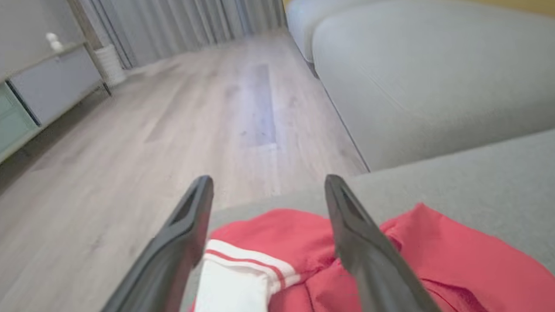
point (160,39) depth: 3283 millimetres
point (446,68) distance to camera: 597 millimetres
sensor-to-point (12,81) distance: 1539 millimetres
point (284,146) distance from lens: 1174 millimetres
